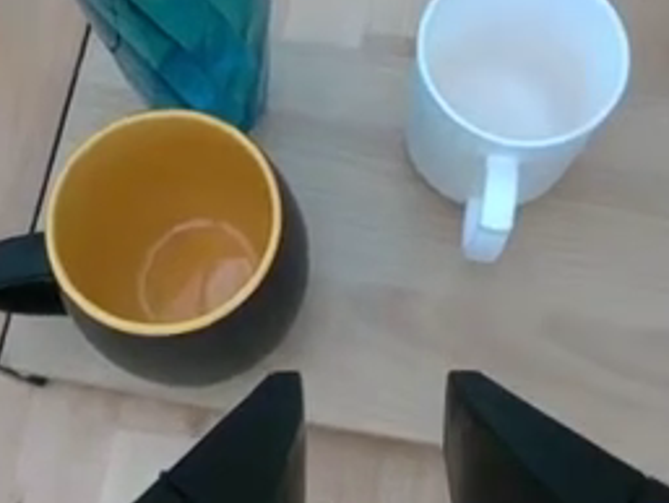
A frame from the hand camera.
I want to know how far the spot at (326, 373) is from the camera.
Answer: Its depth is about 40.0 cm.
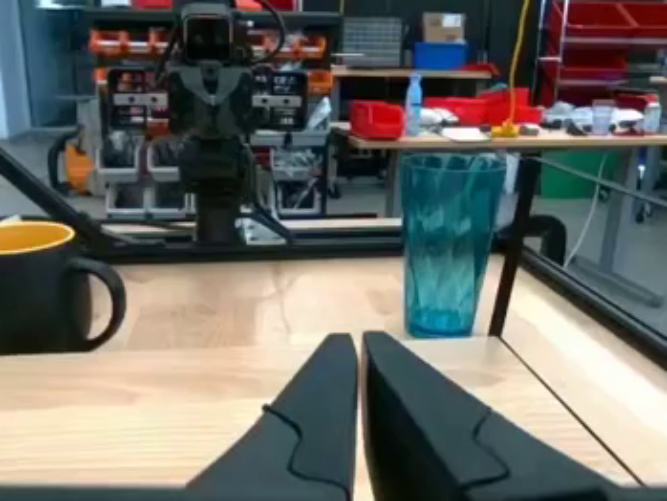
I want to know how far the spot at (77, 423) is from the camera.
Answer: Its depth is about 34.2 cm.
